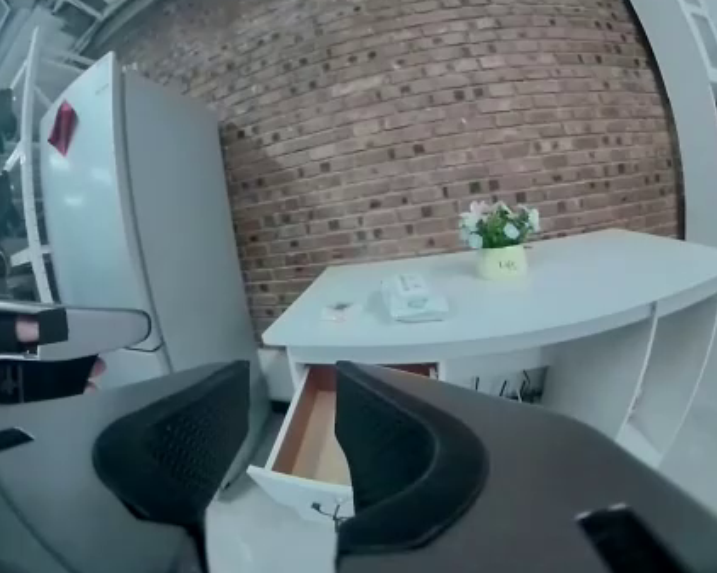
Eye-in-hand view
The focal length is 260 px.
how much further back is the spot at pixel (391, 102) compared to the open drawer at (308, 431)
I need it in cm. A rough figure will do. Answer in a sentence. In this image, the spot at pixel (391, 102) is behind the open drawer at (308, 431) by roughly 26 centimeters.
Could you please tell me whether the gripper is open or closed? The gripper is open, with a gap between its two black-tipped fingers.
The spot at pixel (323, 346) — depth (cm)? A rough figure will do. Answer in a sentence. Looking through the camera, the spot at pixel (323, 346) is about 46 centimeters away.
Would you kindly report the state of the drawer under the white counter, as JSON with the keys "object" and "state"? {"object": "drawer", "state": "open"}
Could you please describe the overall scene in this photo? The photo shows a room with a brick-patterned wall behind a white counter that has a curved front edge. A yellow-green pot of pale flowers and a white packet sit on the counter, and a tall, light-coloured refrigerator stands to the left. The gripper's jaws fill much of the foreground.
The spot at pixel (133, 119) — depth (cm)? A rough figure will do. Answer in a sentence. In camera coordinates, the spot at pixel (133, 119) has a depth of 42 centimeters.
